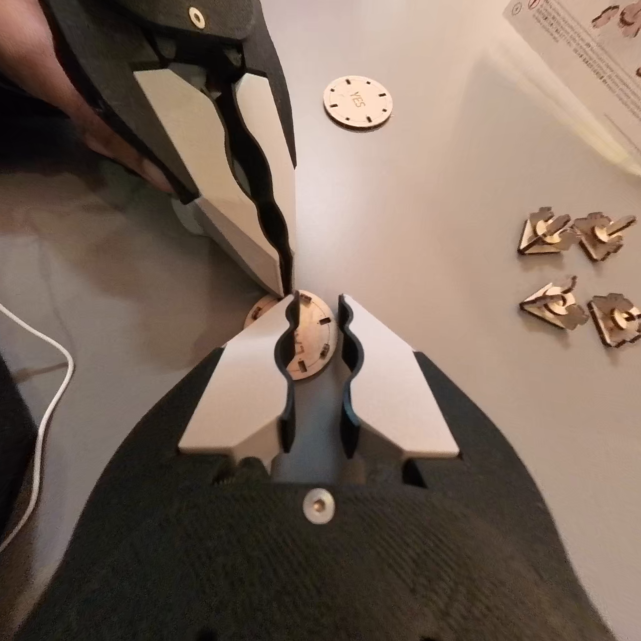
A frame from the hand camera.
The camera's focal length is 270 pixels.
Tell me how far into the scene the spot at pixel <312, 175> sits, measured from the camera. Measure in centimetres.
18.7 cm.

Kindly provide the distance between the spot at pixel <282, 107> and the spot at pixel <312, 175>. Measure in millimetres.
54 mm.

